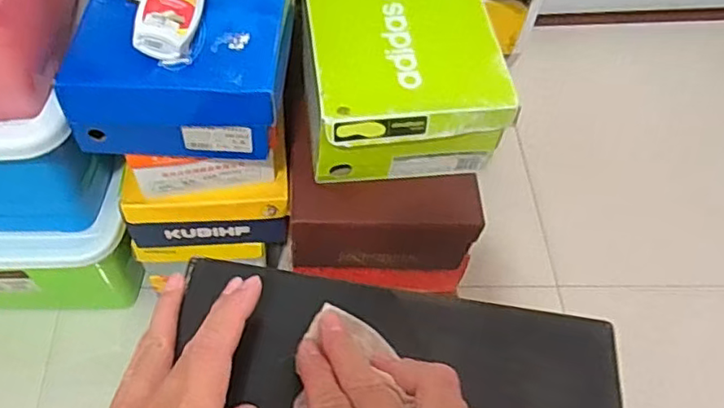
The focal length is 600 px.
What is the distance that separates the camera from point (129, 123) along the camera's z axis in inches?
23.02

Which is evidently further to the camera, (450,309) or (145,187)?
(145,187)

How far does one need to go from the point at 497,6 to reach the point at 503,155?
30.4 cm

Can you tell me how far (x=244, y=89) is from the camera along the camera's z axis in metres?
0.549

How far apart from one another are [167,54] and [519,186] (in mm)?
752

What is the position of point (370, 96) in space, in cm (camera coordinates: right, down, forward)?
(0.4, -10.8, 62.0)

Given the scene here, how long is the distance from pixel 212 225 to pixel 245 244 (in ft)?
0.188

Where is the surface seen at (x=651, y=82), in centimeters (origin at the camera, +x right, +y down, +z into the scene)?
(58.5, -25.1, 140.3)

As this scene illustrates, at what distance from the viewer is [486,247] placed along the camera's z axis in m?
1.084

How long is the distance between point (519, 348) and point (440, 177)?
1.277 feet

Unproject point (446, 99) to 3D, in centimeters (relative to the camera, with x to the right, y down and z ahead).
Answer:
(7.7, -10.2, 62.3)

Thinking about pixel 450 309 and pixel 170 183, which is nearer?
pixel 450 309

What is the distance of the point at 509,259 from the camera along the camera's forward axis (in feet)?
3.512

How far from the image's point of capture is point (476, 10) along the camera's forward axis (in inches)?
27.12

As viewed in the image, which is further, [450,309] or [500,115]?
[500,115]

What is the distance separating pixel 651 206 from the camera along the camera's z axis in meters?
1.236

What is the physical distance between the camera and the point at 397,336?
12.80 inches

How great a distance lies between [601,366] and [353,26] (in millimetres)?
459

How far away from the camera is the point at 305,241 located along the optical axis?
0.693 m

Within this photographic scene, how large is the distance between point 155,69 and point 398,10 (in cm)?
28.6

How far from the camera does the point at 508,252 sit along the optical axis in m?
1.076
